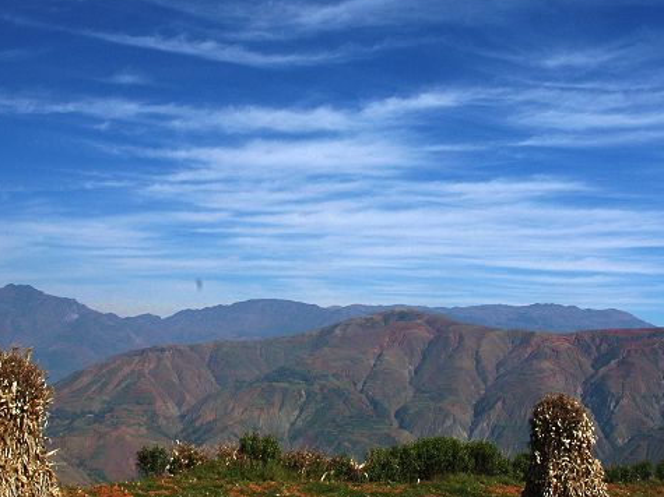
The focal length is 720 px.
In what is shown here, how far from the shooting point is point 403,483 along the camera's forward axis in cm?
2554

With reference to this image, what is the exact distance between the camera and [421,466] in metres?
27.4

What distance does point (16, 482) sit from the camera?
1461cm

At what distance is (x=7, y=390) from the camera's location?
49.4 ft

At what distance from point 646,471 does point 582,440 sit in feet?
45.7

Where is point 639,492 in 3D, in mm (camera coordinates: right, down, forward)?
(10418, 8274, 23382)

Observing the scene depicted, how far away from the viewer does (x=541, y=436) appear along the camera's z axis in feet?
62.3

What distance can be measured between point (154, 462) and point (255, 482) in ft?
19.1

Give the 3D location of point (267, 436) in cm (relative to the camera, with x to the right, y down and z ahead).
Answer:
(-241, 727, 2792)

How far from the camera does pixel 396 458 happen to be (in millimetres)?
28002

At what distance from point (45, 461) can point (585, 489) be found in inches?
527

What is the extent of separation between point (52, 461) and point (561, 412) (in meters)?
12.6

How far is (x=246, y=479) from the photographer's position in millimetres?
23683

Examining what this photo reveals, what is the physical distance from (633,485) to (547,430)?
9669mm

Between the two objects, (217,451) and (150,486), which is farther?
(217,451)

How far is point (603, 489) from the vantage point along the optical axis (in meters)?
19.1

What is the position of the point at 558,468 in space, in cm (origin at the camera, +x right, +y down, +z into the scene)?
(610, 593, 1878)

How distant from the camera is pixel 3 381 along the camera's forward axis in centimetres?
1512

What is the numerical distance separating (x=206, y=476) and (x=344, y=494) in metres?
4.98
